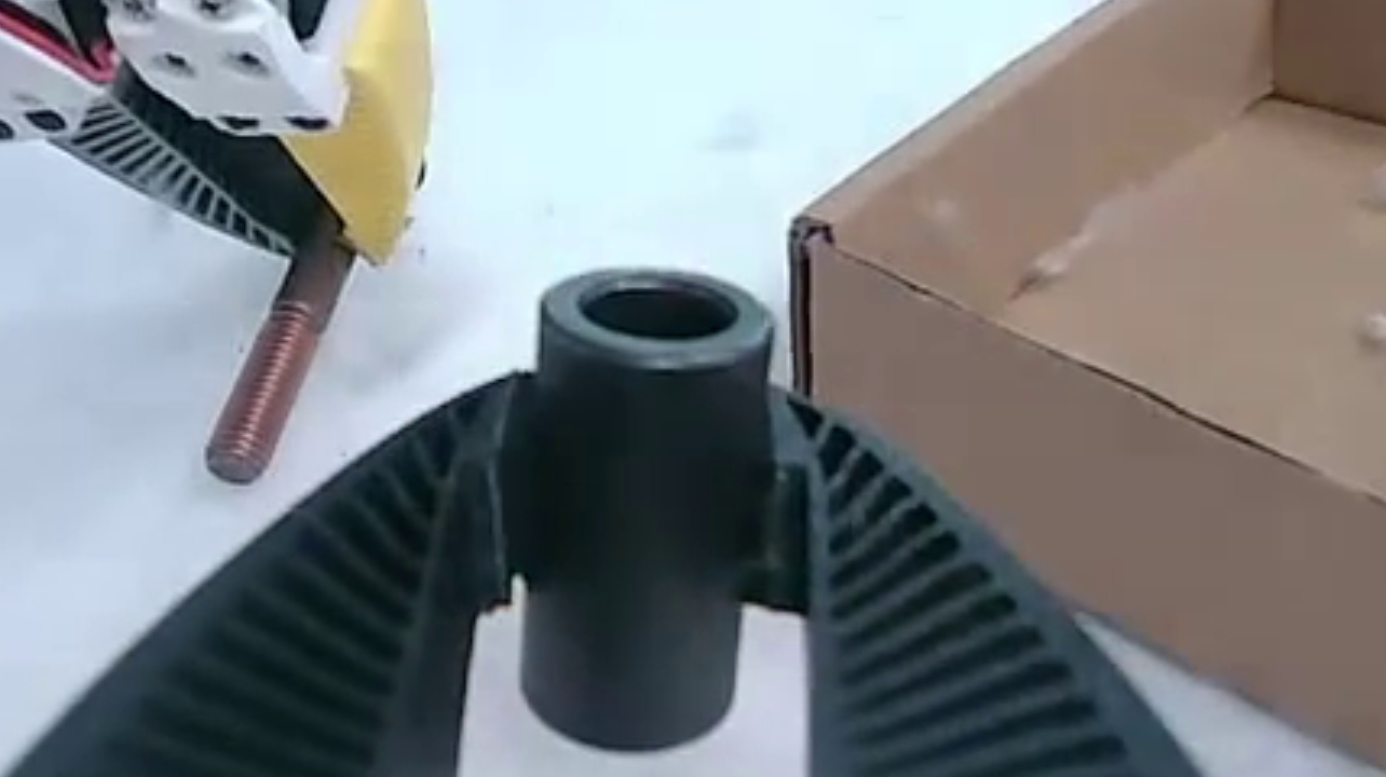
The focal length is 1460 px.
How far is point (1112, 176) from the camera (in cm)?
26.7
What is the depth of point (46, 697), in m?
0.20
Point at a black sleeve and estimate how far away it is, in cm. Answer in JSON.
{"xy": [649, 603], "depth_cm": 12.0}
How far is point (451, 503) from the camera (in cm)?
11.0
